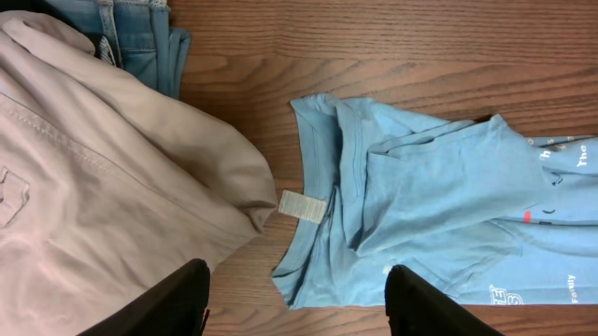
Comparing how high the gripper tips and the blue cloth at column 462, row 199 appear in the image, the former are lower.
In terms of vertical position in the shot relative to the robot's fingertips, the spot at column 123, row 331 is further down.
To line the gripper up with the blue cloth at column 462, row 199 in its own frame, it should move 0.17 m to the right and 0.10 m down.
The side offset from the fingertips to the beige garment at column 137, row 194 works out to 0.12 m to the left.
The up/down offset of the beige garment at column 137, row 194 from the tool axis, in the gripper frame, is 0.05 m down.
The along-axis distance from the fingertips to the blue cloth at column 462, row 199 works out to 0.21 m.
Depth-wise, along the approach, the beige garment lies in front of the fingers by 0.13 m.
